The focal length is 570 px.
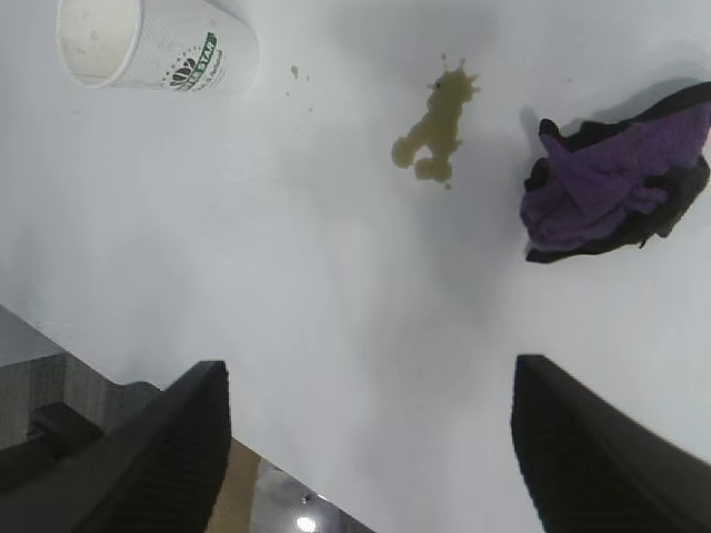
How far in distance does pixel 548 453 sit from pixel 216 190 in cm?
40.0

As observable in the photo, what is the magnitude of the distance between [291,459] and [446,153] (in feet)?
0.835

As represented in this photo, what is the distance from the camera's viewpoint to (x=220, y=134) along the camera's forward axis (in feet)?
1.498

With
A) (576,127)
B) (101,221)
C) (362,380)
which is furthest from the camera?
(101,221)

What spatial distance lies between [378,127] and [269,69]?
0.108m

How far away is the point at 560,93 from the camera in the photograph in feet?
1.015

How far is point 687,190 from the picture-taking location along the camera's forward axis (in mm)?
259

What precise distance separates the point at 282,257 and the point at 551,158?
0.751ft

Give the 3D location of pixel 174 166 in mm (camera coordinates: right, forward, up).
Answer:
(-158, 489, 75)

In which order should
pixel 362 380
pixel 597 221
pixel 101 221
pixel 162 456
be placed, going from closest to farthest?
pixel 162 456 → pixel 597 221 → pixel 362 380 → pixel 101 221

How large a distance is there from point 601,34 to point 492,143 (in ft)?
0.252

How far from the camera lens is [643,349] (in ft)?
0.971

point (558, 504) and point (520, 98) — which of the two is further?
point (520, 98)

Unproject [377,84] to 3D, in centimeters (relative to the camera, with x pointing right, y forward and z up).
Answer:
(1.2, 37.2, 11.0)

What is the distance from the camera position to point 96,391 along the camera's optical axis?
1862 mm

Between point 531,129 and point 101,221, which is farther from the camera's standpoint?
point 101,221

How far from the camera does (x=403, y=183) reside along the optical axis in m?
0.366

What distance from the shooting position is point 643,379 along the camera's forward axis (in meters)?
0.297

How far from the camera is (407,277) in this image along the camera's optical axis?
370 mm

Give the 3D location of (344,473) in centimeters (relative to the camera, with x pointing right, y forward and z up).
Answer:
(-1.0, 40.4, -15.6)

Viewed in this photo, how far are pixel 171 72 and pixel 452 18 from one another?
0.181 m

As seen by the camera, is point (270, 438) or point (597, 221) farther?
point (270, 438)

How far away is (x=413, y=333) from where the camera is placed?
14.52 inches
